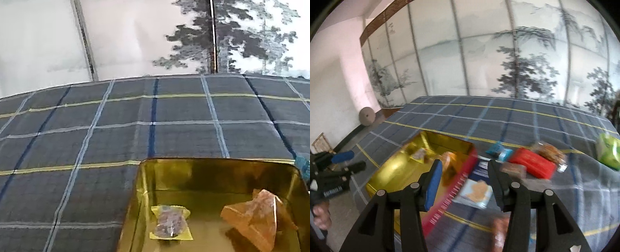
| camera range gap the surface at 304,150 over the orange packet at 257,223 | 14.8 centimeters |
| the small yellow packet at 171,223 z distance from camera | 25.8 centimeters |
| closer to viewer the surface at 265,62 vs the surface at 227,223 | The surface at 227,223 |
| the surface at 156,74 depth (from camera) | 114.6 centimeters |
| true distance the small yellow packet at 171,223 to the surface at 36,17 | 103.1 centimeters |
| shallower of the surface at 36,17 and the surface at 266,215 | The surface at 266,215 |
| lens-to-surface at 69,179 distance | 36.4 centimeters |
